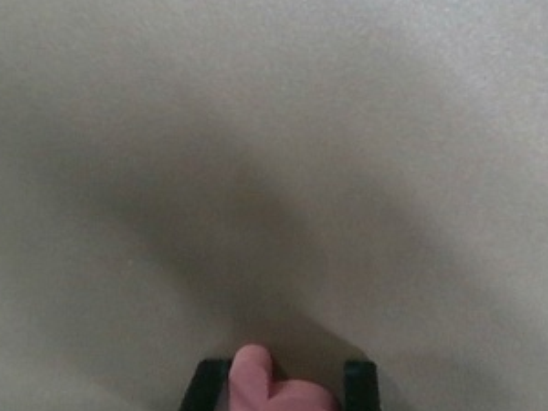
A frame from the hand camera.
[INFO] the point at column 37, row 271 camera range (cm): 15
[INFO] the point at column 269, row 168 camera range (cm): 14
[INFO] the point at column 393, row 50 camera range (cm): 14
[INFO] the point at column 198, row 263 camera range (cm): 15
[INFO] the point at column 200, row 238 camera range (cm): 15
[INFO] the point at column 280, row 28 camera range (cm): 14
